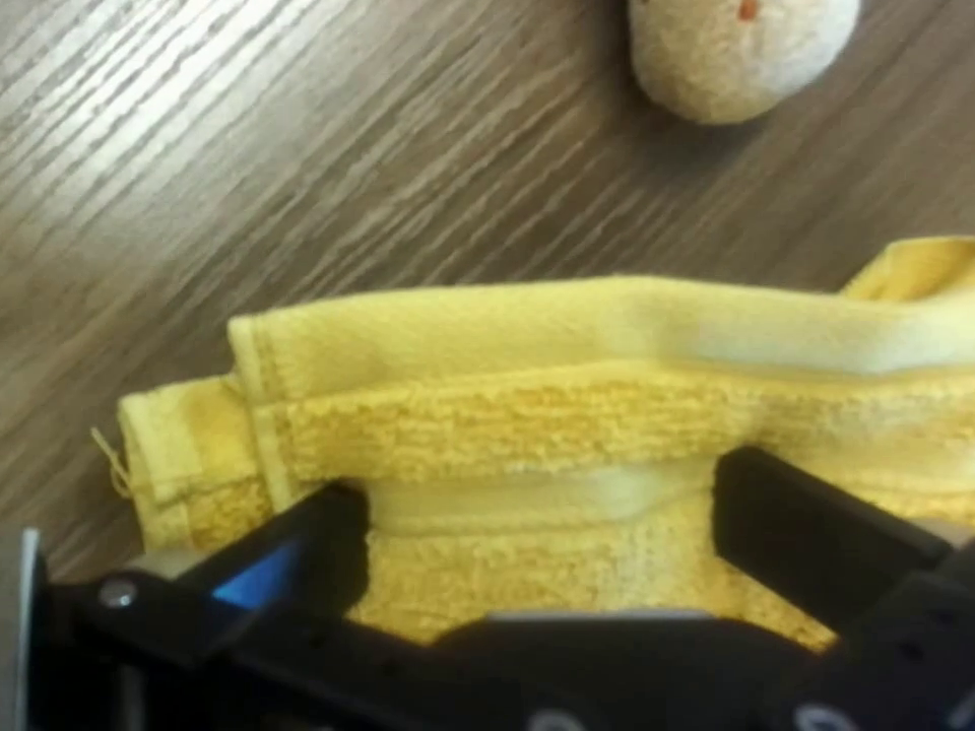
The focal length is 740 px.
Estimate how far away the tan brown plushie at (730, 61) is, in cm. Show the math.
Real size ~ 3.6 cm
Opposite edges: (633, 61), (832, 61)
Apparent size = 832 - 633 = 199 px
Distance = focal length * real size / apparent size = 740 * 3.6 / 199 = 13.4 cm
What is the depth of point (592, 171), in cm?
15.1
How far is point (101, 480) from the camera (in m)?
0.143
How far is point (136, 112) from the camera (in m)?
0.137
